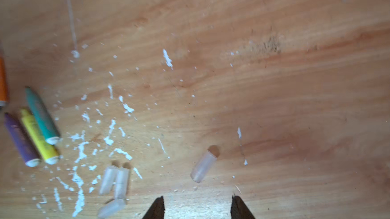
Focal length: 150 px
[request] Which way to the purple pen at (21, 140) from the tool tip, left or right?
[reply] Left.
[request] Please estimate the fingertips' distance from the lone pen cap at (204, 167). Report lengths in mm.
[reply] ~85 mm.
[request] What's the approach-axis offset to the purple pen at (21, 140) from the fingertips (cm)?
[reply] ~16 cm.
